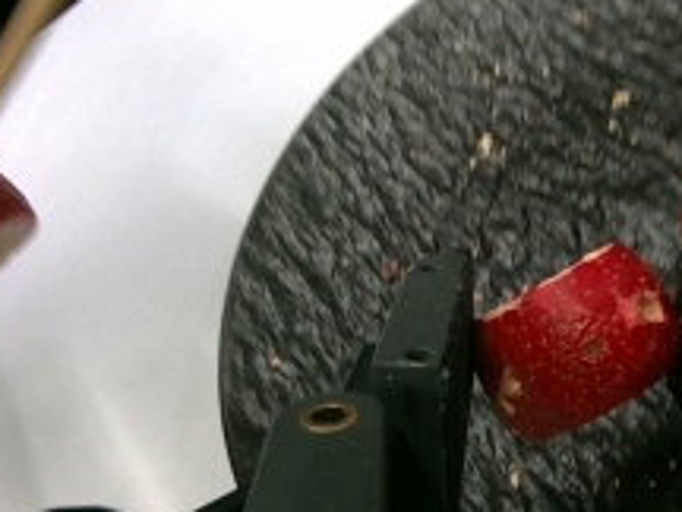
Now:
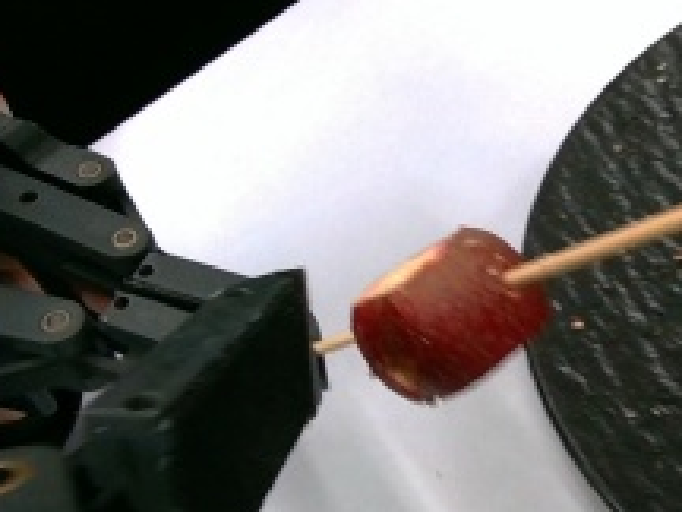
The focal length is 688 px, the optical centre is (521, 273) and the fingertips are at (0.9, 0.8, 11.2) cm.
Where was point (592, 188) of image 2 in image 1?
[306, 205]
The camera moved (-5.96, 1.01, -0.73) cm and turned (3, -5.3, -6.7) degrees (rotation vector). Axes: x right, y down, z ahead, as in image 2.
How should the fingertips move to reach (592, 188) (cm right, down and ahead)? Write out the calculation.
Same point in image 1: (306, 205)
Lens distortion: small
With the camera's turn undone = (306, 205) rotated by (-3, 5.3, 6.7) degrees = (382, 222)
Disparity in x = 382 − 592 = -210 px
Pixels from centre = 382 − 521 = -139 px
Depth = (focal length × move right − pixels from centre × move ahead) / disparity = (688 × (-5.96) − (-139) × (-0.73)) / (-210) = (-4100.48 − 101.47) / (-210) = -4201.95 / (-210) = 20.0 cm
Right of the camera = (x − centre x) × depth / focal length = (592 − 521) × 20.0 / 688 = 2.1 cm
Down from the camera = (y − centre y) × depth / focal length = (188 − 273) × 20.0 / 688 = -2.5 cm
From the fingertips = (right, down, depth) − fingertips = (2.1, -2.5, 20.0) − (0.9, 0.8, 11.2) = (1.2, -3.3, 8.8) cm
Between the fingers? no
